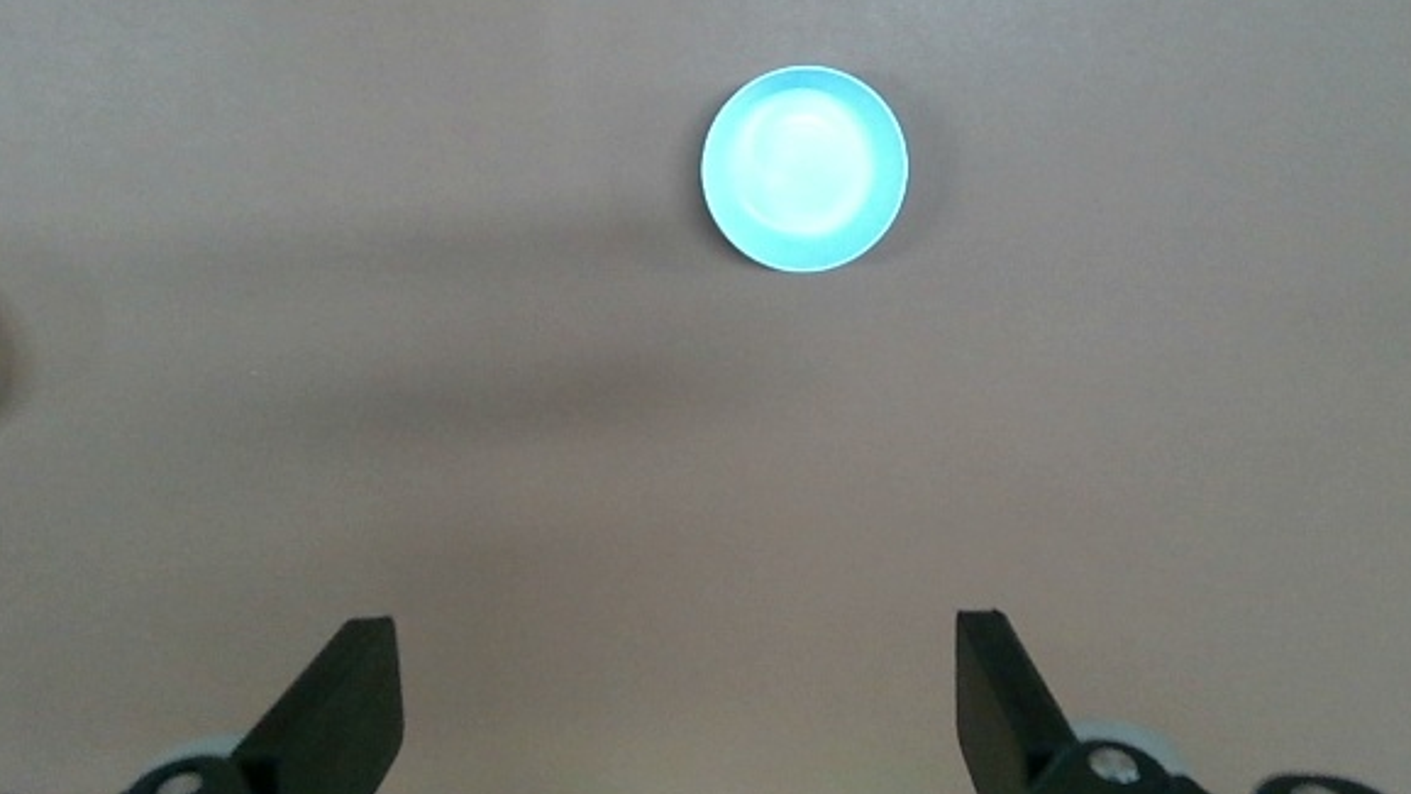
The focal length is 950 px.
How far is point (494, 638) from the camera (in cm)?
66.4
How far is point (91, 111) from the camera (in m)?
0.590
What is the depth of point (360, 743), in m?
0.135
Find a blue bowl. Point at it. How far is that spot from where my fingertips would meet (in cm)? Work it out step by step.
Where the fingertips would meet: pixel (678, 629), depth ~ 16.4 cm
Blue bowl: pixel (804, 167), depth ~ 59.1 cm
Ahead = object depth - fingertip depth = 59.1 - 16.4 = 42.7 cm
Right of the fingertips ~ 5.0 cm
Down from the fingertips ~ -13.3 cm
Straight-line distance = sqrt(ahead**2 + right**2 + down**2) = sqrt(42.7**2 + 5.0**2 + (-13.3)**2) = 45.0 cm
